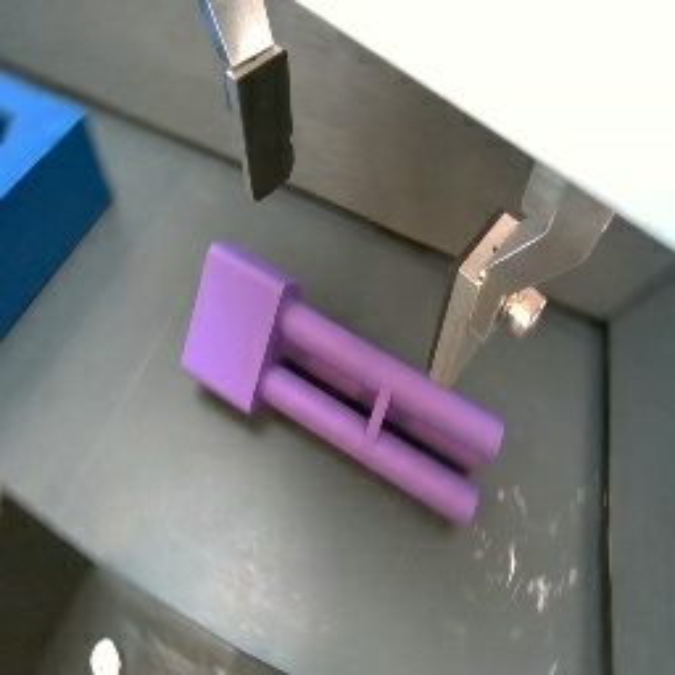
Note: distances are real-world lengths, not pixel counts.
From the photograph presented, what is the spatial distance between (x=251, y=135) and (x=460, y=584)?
17.2 cm

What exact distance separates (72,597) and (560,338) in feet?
0.915

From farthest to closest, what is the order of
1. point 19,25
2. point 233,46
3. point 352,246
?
point 19,25 > point 352,246 > point 233,46

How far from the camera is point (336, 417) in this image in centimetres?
19.7

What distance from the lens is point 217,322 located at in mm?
200

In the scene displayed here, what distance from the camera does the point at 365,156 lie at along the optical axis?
27.6cm

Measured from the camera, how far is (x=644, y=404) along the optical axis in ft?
0.705

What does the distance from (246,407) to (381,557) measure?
84mm

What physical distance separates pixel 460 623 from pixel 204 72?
0.306m

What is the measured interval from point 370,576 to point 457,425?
0.217 ft

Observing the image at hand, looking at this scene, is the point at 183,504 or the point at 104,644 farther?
the point at 183,504

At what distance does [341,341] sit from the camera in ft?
0.636

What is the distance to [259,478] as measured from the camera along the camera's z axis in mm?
207

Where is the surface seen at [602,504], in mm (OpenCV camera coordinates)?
(142, 65, 212)

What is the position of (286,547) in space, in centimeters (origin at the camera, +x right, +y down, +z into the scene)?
(-2.1, 7.4, 19.4)

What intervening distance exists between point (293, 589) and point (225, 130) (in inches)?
9.33

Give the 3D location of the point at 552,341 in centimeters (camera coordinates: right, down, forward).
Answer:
(13.9, 0.2, 25.6)

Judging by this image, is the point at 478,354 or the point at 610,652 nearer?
the point at 610,652

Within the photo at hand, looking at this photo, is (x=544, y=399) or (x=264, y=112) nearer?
(x=264, y=112)

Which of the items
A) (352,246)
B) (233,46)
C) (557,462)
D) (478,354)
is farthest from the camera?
(352,246)

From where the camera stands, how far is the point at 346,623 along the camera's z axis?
0.181 meters

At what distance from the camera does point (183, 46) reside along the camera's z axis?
29.8 cm

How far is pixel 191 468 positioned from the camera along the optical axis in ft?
0.680
